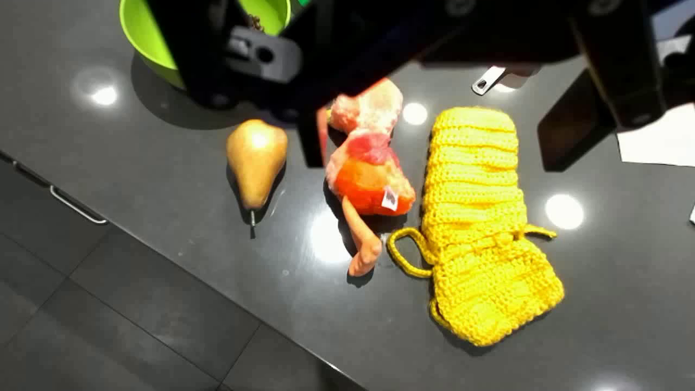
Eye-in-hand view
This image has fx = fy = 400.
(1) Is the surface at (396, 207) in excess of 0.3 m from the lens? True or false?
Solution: true
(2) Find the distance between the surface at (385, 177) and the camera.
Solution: 0.386 m
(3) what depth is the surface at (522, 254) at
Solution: 0.405 m
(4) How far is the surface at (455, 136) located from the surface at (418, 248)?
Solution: 0.129 m
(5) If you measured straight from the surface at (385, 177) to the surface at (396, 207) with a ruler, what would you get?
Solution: 0.033 m
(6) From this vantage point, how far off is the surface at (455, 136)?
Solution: 0.434 m
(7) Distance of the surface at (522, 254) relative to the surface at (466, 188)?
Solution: 0.087 m
